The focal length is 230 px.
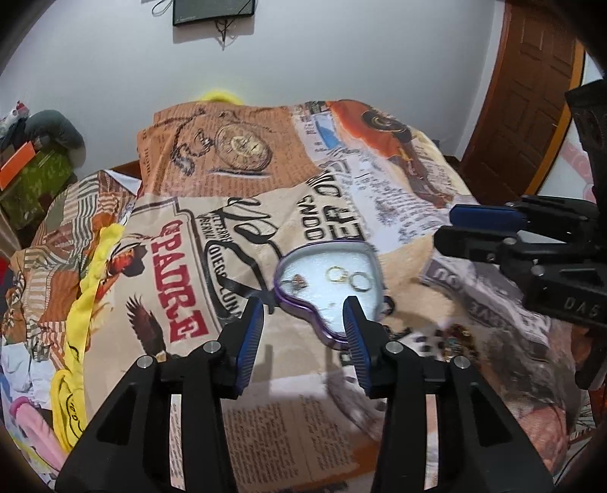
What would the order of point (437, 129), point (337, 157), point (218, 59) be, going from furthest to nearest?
point (437, 129), point (218, 59), point (337, 157)

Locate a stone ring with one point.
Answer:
(297, 282)

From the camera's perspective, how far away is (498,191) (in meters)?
1.414

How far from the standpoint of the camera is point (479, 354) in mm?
150

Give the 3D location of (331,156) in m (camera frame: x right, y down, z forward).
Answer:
(0.061, -0.196, 0.490)

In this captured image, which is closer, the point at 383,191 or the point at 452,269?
the point at 452,269

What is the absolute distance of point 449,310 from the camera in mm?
181

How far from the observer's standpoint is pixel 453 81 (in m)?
1.201

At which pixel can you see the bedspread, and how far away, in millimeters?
(227, 235), 260 millimeters

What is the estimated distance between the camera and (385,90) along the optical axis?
4.018ft

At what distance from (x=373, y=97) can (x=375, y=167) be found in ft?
4.037

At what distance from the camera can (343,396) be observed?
0.523 ft

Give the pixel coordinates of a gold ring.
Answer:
[335, 273]

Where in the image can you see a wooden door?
[531, 94]

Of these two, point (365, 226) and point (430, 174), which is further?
point (430, 174)

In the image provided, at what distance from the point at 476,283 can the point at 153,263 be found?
0.361m

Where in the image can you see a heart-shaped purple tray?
(278, 282)

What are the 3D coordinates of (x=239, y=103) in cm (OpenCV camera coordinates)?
(-35.5, -77.6, 108.1)

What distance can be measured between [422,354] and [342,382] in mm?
70

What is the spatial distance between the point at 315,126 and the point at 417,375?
678 millimetres

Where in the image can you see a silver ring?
[360,281]

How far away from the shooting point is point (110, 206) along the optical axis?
1.858 ft

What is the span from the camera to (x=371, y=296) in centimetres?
20.1
